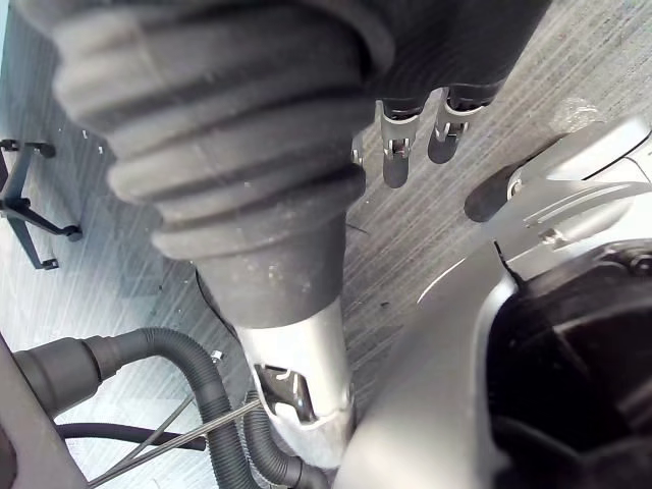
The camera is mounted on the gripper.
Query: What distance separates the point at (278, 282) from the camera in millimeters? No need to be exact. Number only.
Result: 57
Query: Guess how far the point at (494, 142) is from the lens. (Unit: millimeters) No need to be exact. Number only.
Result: 528
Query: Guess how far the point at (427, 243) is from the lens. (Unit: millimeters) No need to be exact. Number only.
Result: 617
